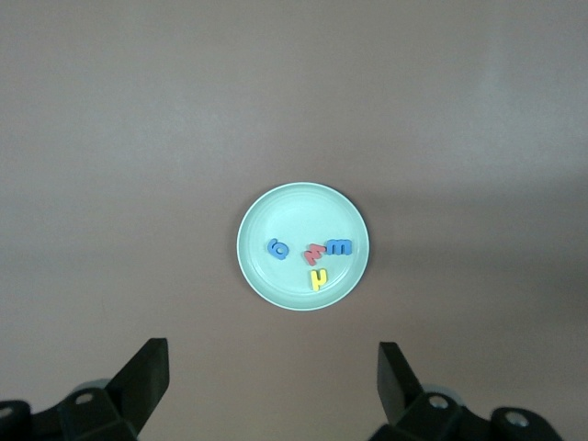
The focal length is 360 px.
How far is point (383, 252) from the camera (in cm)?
56.5
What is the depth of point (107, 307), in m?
0.584
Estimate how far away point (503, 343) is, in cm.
58.9
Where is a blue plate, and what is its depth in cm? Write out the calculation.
Pixel: (297, 216)
Edge pixels: (237, 246), (368, 246)
Size in the image = 368 - 237 = 131 px
Physical size ≈ 19.9 cm
Distance = focal length · physical size / size in the image = 360 · 19.9 / 131 = 54.7 cm
